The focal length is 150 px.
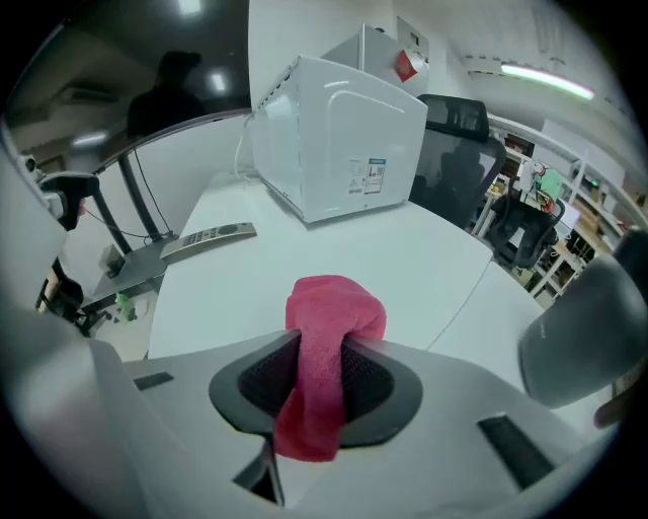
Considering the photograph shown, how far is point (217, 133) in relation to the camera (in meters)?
0.679

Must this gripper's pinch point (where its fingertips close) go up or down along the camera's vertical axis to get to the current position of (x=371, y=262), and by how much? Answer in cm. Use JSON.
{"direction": "up", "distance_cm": 4.6}

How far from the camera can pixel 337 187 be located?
0.238 meters

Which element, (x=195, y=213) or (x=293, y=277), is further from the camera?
(x=195, y=213)

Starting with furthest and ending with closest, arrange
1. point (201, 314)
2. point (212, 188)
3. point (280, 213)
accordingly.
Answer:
point (212, 188) → point (280, 213) → point (201, 314)

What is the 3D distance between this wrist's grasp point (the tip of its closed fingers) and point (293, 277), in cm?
9.7

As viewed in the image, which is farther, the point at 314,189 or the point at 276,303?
the point at 314,189

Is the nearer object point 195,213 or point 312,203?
point 312,203

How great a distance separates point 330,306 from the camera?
0.100m

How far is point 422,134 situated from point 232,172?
3.137ft

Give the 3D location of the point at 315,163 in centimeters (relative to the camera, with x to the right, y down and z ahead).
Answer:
(-0.9, -13.4, 19.8)

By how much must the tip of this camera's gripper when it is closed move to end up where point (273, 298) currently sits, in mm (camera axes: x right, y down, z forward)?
(-49, -5, 64)

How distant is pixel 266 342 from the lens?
0.080 meters

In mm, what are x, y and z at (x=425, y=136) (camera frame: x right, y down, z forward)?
(467, -543, 497)

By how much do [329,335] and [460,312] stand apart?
0.190 meters

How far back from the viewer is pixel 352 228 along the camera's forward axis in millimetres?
282

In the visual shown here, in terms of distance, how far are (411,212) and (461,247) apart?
0.149 metres

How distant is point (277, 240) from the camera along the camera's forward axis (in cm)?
25.3

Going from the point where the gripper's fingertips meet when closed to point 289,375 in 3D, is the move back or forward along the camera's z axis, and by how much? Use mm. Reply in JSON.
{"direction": "back", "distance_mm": 25}

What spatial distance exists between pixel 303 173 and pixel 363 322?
0.665 ft

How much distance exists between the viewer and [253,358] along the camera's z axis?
63 millimetres

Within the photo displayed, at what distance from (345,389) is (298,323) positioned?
0.179 ft

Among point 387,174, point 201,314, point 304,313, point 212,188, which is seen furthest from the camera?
point 212,188

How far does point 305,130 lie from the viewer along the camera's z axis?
0.163 meters

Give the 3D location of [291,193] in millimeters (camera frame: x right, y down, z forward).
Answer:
(-55, -116, 262)

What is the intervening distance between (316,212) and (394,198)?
20.3 cm

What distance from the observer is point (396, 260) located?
222 millimetres
